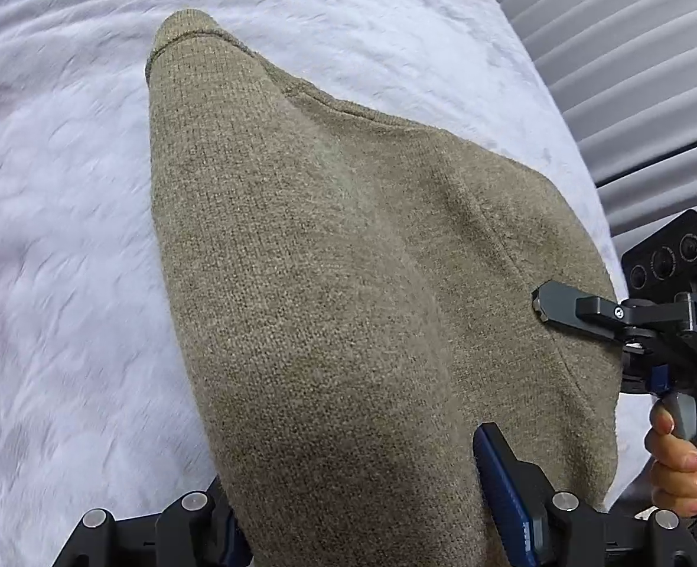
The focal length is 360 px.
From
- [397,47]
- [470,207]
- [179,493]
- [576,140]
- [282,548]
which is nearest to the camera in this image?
[282,548]

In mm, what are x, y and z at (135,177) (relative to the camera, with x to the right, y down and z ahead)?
(-121, -63, 175)

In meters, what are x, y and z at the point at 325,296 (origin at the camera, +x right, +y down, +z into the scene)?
(-0.005, 0.003, 0.084)

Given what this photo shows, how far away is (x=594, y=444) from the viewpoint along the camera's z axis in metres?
0.138

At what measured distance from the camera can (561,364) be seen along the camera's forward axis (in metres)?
0.150

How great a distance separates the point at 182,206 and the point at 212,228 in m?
0.014

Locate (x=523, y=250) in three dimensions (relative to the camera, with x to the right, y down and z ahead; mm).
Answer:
(89, -19, 172)

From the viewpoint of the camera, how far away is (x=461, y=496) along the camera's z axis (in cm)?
7.5

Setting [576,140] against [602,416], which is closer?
[602,416]

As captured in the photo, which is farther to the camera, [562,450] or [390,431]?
[562,450]

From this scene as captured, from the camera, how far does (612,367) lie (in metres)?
0.154

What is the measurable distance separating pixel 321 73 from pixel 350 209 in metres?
0.235

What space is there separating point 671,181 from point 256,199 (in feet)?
3.458

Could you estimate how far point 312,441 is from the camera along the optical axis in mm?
70

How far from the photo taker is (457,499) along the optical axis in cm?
7.4

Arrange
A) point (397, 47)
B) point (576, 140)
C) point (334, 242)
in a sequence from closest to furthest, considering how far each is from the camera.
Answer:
point (334, 242) → point (397, 47) → point (576, 140)

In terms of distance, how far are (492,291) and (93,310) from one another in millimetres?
190

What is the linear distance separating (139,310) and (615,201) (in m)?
1.102

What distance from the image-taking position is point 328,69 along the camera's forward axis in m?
0.281

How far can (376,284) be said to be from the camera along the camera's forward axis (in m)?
0.095

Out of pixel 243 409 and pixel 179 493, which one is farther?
pixel 179 493

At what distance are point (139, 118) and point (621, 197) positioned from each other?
42.78 inches

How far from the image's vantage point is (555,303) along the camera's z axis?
0.157m
